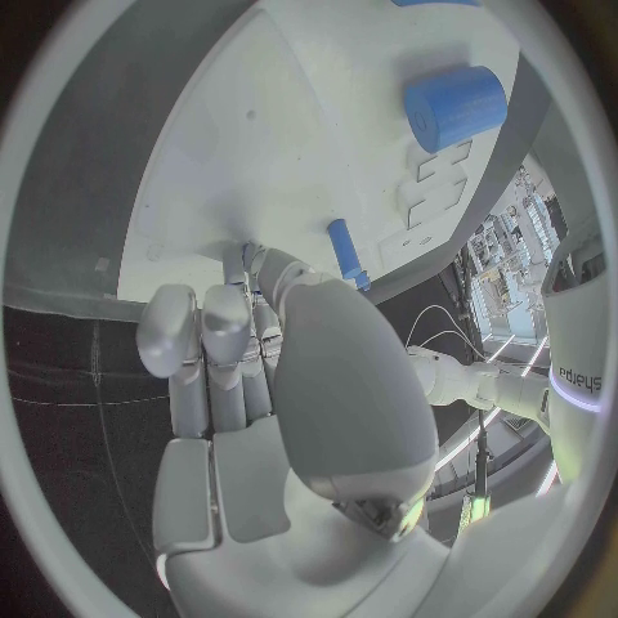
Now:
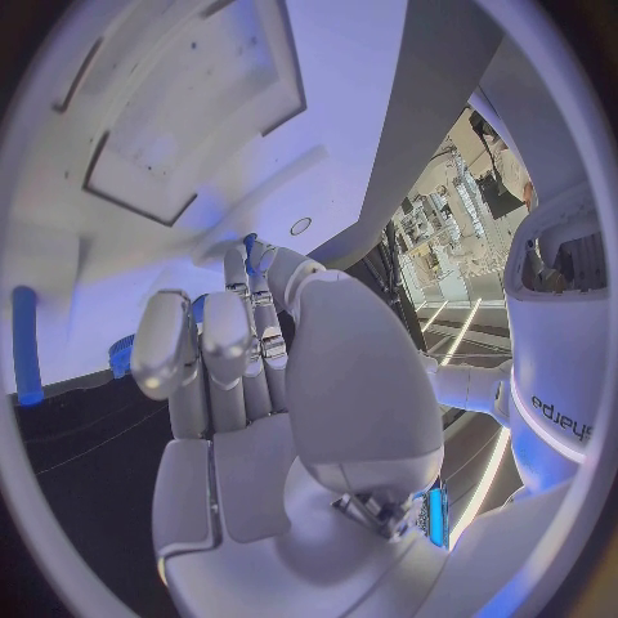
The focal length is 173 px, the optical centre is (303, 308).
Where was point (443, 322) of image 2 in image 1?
[507, 359]
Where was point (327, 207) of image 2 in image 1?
[437, 232]
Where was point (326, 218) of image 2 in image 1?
[434, 237]
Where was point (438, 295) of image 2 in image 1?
[505, 328]
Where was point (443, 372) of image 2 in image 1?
[503, 379]
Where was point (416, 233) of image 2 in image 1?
[486, 256]
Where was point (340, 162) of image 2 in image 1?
[451, 210]
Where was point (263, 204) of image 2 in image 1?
[419, 227]
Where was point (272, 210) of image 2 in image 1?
[420, 230]
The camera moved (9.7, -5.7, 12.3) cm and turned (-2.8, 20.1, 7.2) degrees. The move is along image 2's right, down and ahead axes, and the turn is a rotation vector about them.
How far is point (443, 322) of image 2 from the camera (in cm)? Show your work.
In image 1: (507, 359)
Lens distortion: too large to triangulate
Estimated depth ~ 349.6 cm
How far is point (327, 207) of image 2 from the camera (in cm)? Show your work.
In image 1: (437, 232)
Lens distortion: too large to triangulate
Estimated depth ~ 16.3 cm
